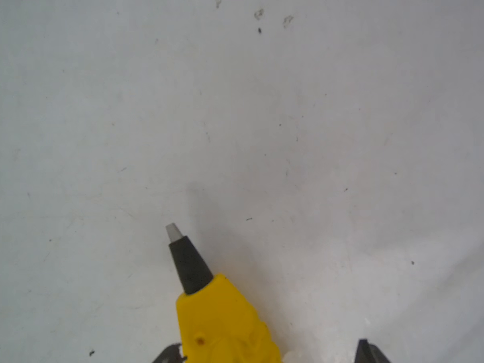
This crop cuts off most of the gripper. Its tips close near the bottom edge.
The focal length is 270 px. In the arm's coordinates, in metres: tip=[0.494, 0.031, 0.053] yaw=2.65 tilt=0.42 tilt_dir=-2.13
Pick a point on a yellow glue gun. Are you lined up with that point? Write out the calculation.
Yellow glue gun: pixel (230, 340)
Going straight down, the gripper lands at: (272, 333)
Offset right in the picture ≈ -0.017 m
Offset up in the picture ≈ 0.004 m
Picture right, in the arm's axes = (cos(yaw), sin(yaw)) = (cos(2.65), sin(2.65)) = (-0.882, 0.472)
Picture up, in the arm's axes = (-sin(yaw), cos(yaw)) = (-0.472, -0.882)
Move = offset right * picture right + offset up * picture up = -0.017 * (-0.882, 0.472) + 0.004 * (-0.472, -0.882) = (0.013, -0.012) m
Target = tip + move = (0.494, 0.031) + (0.013, -0.012) = (0.507, 0.019) m
Length of the move = sqrt(0.013^2 + (-0.012)^2) = 0.018 m
Lined up (within 0.02 m)? 0.018 < 0.02, so yes
